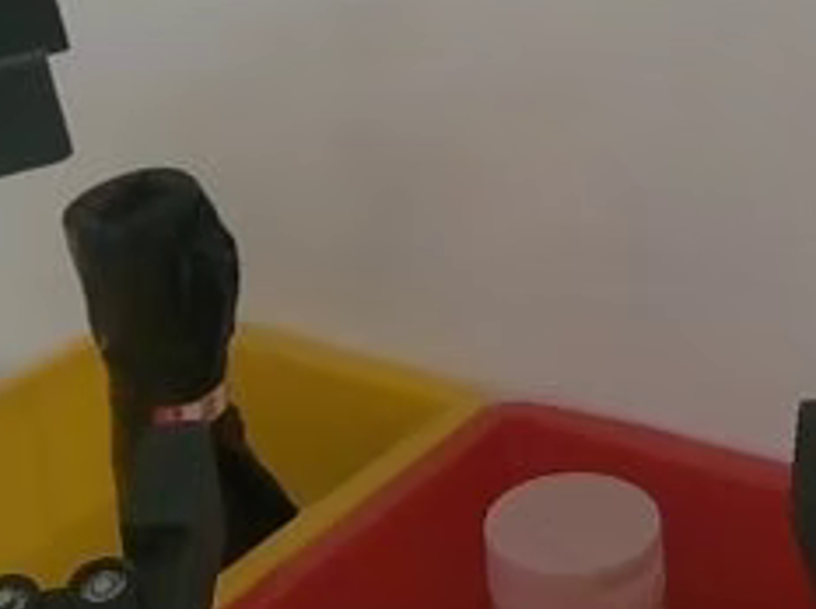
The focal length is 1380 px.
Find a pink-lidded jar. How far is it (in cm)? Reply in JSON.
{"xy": [572, 540], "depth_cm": 38.1}
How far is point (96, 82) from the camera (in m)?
0.59
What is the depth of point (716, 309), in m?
0.44
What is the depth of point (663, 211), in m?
0.44
